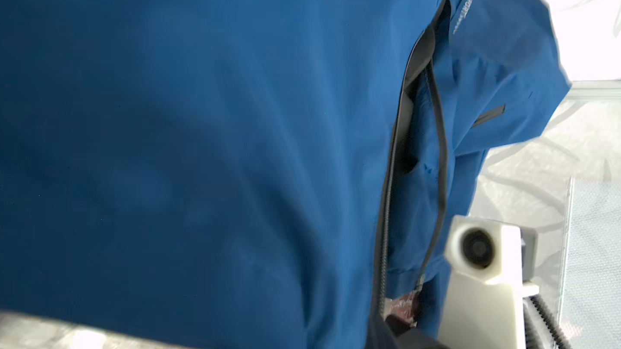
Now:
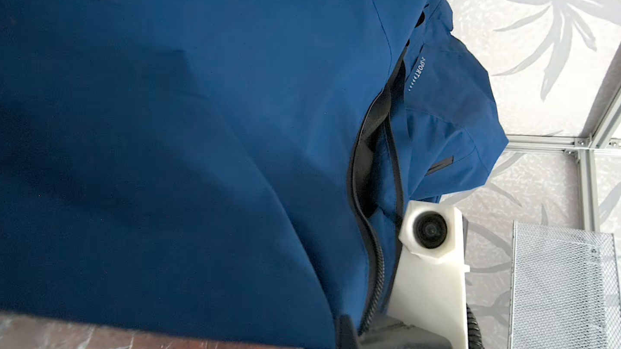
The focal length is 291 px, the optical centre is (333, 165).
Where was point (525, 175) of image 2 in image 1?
[586, 127]
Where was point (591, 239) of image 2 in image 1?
out of view
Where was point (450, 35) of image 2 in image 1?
out of view
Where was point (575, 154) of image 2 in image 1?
out of view
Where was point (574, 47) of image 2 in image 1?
out of view
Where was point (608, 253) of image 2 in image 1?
out of view
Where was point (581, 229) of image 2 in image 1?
out of view
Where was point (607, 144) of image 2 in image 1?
out of view
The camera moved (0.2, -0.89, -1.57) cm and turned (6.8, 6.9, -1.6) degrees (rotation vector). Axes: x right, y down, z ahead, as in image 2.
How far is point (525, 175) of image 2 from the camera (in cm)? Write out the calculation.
In image 1: (586, 127)
Lens distortion: small
With the camera's turn undone = (586, 127) rotated by (-6.8, -6.9, 1.6) degrees = (529, 170)
Shift in y = 170 - 175 = -5 px, too small to triangulate
Estimated depth ≈ 82.1 cm
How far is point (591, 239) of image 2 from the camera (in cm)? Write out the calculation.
In image 1: out of view, so can't triangulate
Estimated depth ≈ 66.8 cm
